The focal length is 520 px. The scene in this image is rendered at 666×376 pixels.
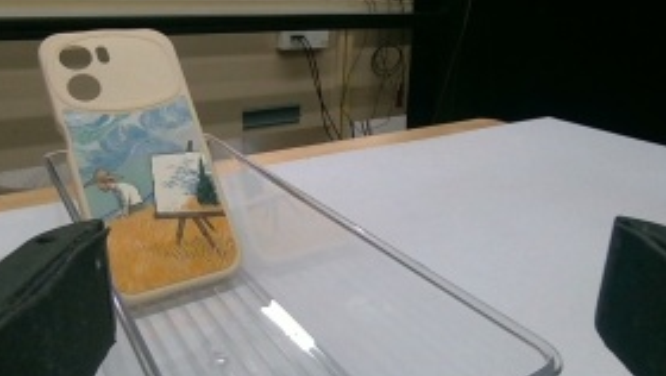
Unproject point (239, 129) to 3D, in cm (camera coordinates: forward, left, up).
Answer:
(166.0, 30.6, 18.7)

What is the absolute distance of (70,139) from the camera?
275 millimetres

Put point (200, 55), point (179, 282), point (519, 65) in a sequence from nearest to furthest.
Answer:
point (179, 282)
point (200, 55)
point (519, 65)

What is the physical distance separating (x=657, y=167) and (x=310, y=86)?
4.279 ft

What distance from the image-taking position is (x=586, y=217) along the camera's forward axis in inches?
16.49

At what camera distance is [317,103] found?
178.8 centimetres

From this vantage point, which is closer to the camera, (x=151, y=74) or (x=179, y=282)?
(x=179, y=282)

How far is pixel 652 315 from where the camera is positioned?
0.076m

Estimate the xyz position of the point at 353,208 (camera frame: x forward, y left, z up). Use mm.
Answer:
(418, -15, -17)

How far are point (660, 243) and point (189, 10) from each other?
1.476 m

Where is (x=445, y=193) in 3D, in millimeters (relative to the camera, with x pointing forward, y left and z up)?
(456, -97, -6)

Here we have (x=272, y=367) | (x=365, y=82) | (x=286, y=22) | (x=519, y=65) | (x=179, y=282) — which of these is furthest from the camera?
(x=365, y=82)

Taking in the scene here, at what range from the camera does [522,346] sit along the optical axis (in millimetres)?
146

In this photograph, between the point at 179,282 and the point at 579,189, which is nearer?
the point at 179,282

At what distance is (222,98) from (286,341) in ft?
4.641

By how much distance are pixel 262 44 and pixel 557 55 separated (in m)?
0.855

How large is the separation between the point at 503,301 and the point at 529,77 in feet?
4.769

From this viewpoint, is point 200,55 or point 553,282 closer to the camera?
point 553,282

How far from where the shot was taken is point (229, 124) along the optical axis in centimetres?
163.3

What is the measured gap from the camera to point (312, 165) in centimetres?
50.3

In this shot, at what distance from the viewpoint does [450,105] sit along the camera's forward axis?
1.656m

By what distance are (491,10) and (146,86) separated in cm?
148.4

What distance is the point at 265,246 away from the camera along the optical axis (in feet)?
0.920
